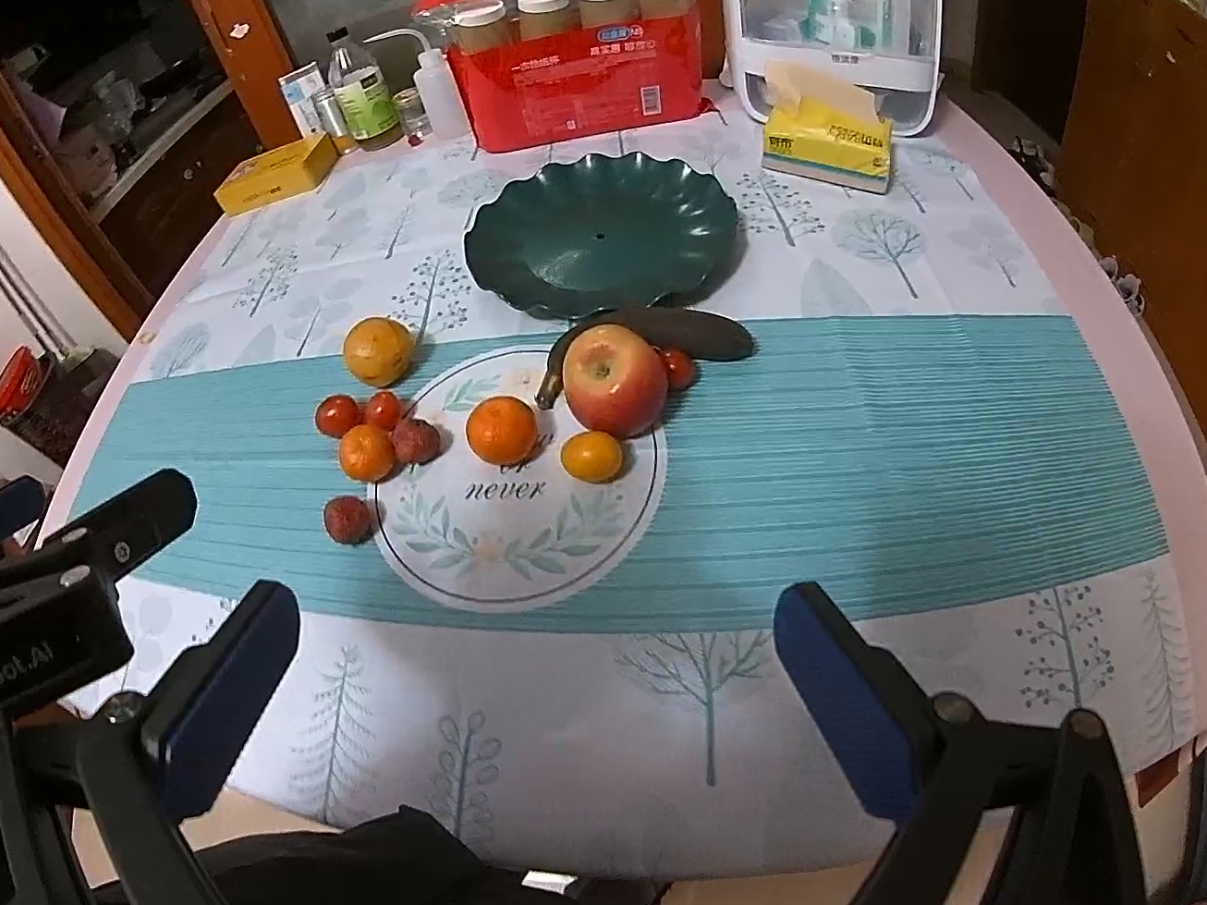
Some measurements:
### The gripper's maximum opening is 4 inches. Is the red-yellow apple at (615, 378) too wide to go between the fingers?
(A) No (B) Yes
(A) No

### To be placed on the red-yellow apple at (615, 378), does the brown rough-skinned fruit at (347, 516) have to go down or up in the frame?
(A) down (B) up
(B) up

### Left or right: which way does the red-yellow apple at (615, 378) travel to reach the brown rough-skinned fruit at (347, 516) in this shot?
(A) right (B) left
(B) left

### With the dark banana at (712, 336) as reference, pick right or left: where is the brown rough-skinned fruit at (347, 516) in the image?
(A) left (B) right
(A) left

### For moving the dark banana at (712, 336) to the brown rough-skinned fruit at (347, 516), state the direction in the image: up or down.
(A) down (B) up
(A) down

